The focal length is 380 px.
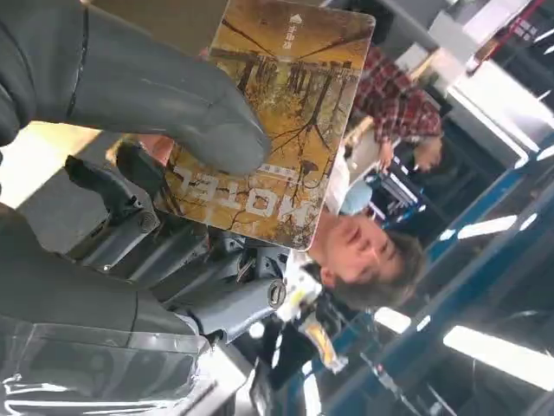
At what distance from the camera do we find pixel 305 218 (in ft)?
0.38

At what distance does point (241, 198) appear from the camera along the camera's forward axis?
119mm

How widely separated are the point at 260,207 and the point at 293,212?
0.01m

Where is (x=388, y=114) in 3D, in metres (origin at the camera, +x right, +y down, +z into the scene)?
(0.632, -0.533, 2.184)

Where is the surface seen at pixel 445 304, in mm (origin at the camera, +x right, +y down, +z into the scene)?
(1908, 1102, 4353)

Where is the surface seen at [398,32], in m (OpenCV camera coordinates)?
(0.816, -1.185, 2.574)

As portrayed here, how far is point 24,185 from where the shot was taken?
1.853 feet

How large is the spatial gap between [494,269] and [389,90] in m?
3.13

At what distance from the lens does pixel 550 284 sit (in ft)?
11.74

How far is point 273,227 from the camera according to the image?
11.7 centimetres

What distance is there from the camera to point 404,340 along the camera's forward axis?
170.70 inches

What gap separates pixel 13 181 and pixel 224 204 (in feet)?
1.86

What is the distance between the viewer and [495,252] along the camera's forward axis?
4327mm

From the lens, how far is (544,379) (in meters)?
2.21

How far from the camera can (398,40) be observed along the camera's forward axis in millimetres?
2617
